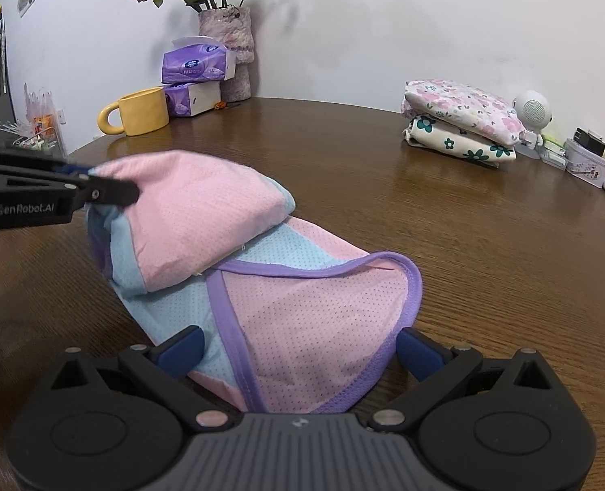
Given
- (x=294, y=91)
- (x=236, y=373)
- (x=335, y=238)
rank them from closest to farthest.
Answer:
(x=236, y=373), (x=335, y=238), (x=294, y=91)

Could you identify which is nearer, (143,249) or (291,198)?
(143,249)

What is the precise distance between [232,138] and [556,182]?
53.3 centimetres

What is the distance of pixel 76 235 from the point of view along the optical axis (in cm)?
23.6

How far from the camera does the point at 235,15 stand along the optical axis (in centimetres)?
51.7

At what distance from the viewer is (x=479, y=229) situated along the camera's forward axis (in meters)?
0.243

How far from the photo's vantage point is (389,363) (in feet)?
0.475

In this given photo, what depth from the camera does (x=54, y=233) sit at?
23.9 cm

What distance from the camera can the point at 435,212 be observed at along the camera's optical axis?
0.861ft

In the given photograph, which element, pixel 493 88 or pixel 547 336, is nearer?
pixel 547 336

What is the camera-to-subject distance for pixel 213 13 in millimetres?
505

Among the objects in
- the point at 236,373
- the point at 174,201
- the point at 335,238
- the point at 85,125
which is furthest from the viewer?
the point at 85,125

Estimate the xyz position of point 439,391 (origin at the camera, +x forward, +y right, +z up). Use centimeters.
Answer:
(6.5, 3.5, -3.7)

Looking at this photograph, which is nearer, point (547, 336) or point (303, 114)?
point (547, 336)

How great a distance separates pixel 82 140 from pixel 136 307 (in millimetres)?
1543

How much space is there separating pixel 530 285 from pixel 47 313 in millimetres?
368

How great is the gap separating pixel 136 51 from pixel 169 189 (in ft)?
3.244

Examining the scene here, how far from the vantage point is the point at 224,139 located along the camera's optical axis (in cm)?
42.1

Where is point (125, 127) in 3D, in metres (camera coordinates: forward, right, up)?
(0.482, -0.342, 0.232)

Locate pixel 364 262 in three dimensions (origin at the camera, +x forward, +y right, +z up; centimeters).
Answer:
(19.6, 4.1, -1.1)

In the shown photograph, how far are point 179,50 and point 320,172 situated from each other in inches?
17.76

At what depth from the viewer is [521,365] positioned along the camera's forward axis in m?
0.068

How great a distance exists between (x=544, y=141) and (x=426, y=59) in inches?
11.75
